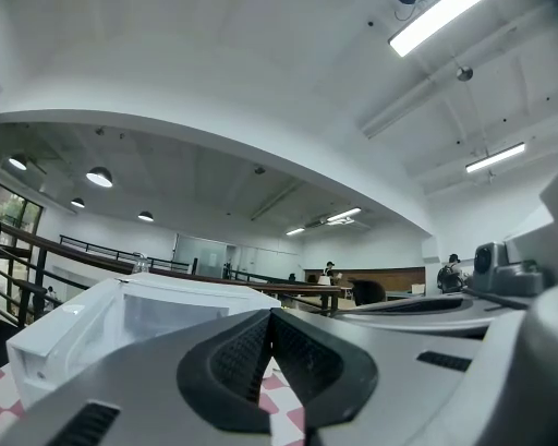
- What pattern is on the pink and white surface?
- A checkered pattern
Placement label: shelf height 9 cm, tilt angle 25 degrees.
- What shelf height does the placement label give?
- The label gives a shelf height of 9 cm.
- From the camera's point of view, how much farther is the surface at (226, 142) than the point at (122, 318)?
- around 1.09 m
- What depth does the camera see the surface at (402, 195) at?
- around 2.71 m
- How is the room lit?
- It is lit by bright ceiling lights, with some daylight from a window on the left.
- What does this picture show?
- A wide-angle view from a robot gripper shows dark gripper fingers above a grey surface, a white open box-like object, and a large white room with railings, ceiling lights and people in the background.
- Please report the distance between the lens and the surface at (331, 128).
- around 2.15 m
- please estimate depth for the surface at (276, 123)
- around 1.67 m
